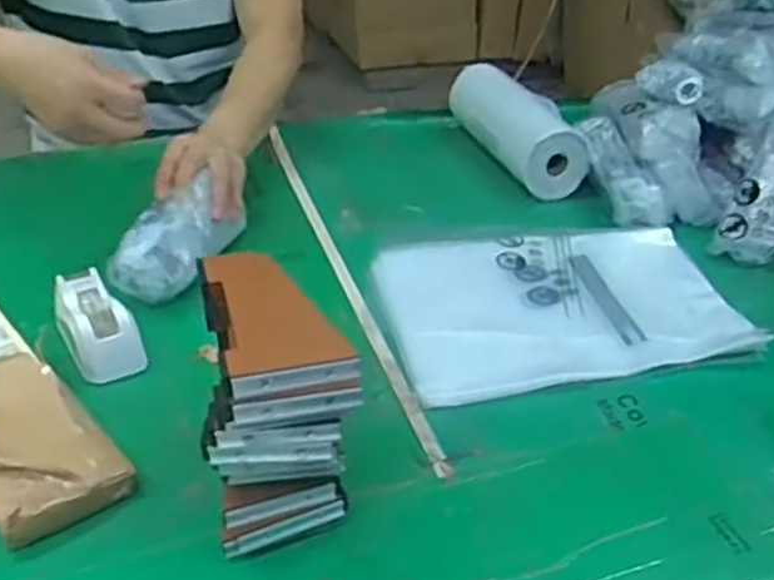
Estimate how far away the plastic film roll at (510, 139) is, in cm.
116.1
